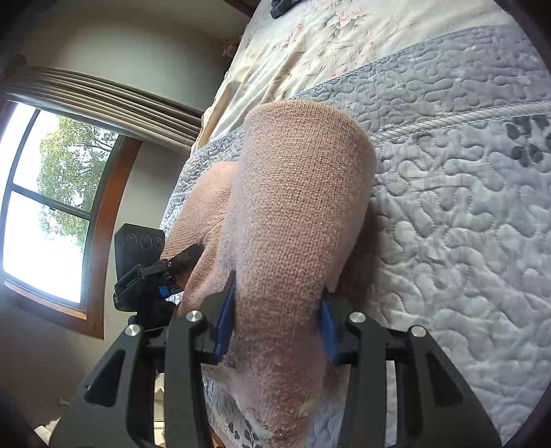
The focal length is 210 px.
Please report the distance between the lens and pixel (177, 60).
That's 115.0 centimetres.
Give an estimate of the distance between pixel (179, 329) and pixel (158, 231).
Best guess: 27.7 centimetres.
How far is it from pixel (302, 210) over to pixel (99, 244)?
Looks like 156.2 centimetres.
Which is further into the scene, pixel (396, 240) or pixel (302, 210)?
pixel (396, 240)
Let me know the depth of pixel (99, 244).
Roughly 106.8 centimetres from the viewpoint.
